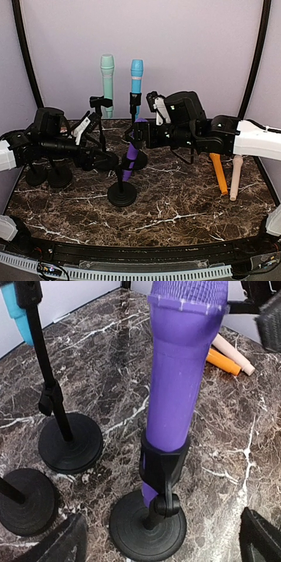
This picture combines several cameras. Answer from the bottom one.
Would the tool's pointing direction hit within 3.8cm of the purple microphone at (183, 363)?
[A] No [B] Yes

A

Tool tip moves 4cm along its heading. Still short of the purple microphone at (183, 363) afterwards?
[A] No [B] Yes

B

